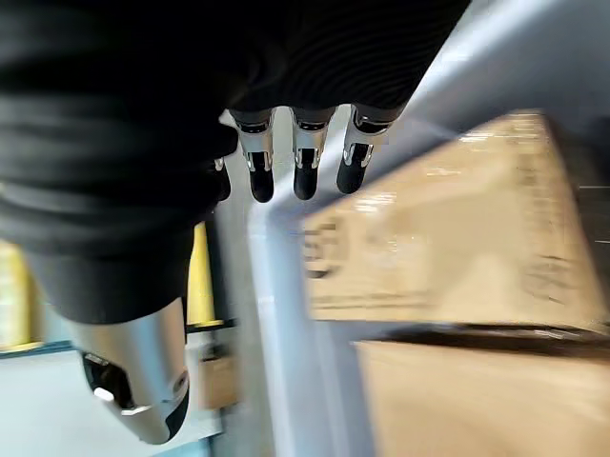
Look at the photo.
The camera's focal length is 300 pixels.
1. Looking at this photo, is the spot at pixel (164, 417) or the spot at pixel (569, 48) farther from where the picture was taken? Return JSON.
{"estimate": "spot at pixel (569, 48)"}
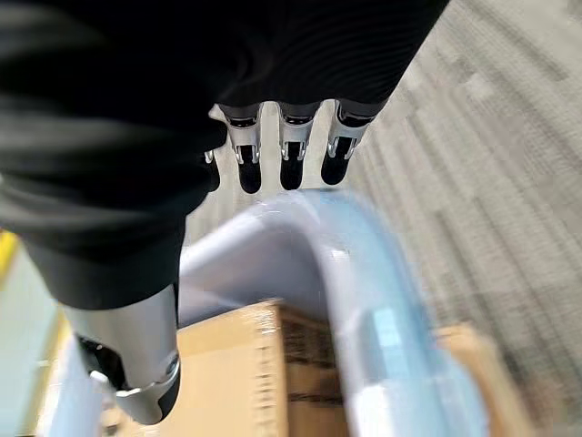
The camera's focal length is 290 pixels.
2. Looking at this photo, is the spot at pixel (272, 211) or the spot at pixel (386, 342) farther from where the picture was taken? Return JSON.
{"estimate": "spot at pixel (272, 211)"}
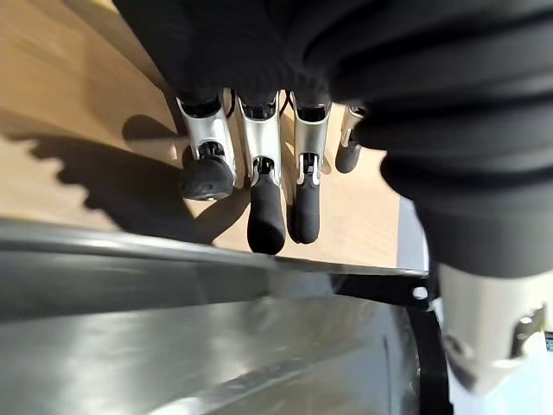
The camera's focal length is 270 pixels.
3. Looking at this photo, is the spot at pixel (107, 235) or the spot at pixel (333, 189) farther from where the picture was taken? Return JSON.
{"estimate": "spot at pixel (333, 189)"}
